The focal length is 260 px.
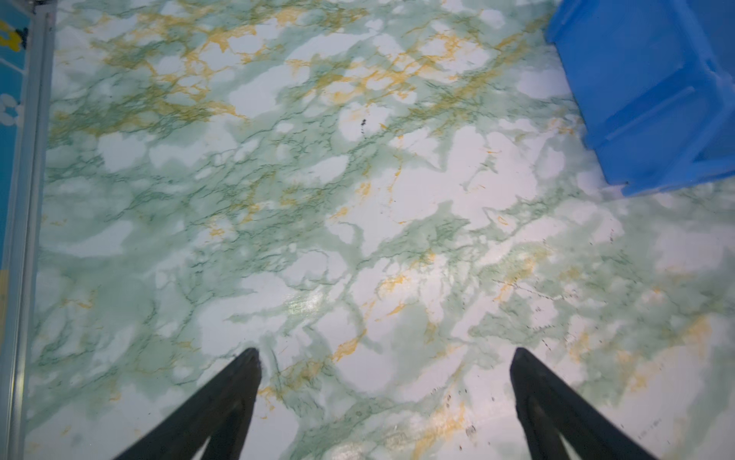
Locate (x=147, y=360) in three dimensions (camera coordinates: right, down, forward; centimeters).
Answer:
(-20.4, 11.9, 22.6)

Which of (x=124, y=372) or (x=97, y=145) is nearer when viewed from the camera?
(x=124, y=372)

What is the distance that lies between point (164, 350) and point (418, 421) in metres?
0.232

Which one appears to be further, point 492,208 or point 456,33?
point 456,33

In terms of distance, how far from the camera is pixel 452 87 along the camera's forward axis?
0.298 m

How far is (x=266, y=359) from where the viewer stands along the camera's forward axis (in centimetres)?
23.0

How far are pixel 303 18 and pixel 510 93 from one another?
25.8 centimetres

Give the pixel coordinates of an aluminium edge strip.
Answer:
[24,239]

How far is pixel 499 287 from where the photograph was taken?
251 mm

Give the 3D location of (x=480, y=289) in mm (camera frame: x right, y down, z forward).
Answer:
(98, 67, 250)

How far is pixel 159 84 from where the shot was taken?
28.0 cm

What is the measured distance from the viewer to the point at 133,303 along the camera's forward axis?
0.235m

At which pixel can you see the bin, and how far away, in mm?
[652,100], 219 mm

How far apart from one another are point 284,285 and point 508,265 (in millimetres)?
219

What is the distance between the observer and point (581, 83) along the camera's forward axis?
0.295 metres

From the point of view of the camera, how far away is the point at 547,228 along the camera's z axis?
0.267 m

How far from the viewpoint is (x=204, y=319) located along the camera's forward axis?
0.771 feet

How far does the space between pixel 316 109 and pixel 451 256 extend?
8.08 inches
